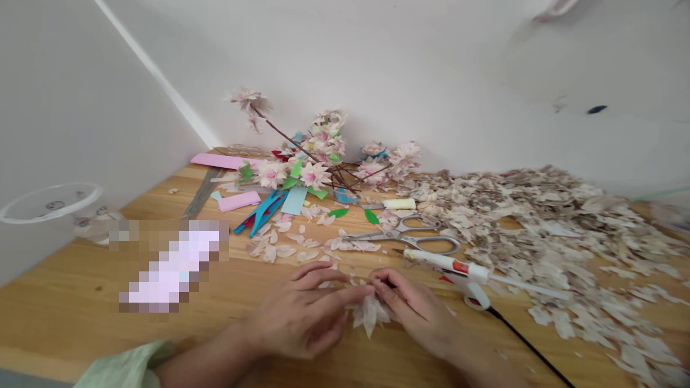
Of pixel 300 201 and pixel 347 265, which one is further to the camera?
pixel 300 201

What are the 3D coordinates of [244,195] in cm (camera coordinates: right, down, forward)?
(-22.3, 0.6, 38.9)

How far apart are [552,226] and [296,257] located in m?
0.573

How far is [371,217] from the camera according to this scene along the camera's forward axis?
0.421m

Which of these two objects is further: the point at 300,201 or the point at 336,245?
the point at 300,201

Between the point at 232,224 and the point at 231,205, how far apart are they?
0.226 ft

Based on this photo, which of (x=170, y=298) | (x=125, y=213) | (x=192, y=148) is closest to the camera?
(x=170, y=298)

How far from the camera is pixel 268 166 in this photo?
14.82 inches

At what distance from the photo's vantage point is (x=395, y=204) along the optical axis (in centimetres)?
44.7

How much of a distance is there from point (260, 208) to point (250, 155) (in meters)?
0.273

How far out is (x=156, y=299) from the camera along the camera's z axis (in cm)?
23.1

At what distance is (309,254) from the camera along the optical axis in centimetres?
32.1

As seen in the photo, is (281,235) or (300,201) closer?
(281,235)

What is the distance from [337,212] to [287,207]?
0.110 m

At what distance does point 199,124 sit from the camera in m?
0.473

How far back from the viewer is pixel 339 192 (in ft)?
1.459

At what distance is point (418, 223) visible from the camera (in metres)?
0.437

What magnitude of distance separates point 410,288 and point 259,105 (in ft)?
1.567

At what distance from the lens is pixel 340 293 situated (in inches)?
7.46

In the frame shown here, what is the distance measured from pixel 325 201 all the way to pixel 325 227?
8.6 cm

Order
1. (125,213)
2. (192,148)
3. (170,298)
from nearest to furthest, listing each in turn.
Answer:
(170,298) → (125,213) → (192,148)

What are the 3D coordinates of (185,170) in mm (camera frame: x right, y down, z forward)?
(-412, -80, 421)

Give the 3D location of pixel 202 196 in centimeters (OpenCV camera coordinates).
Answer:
(-31.6, 0.8, 37.2)
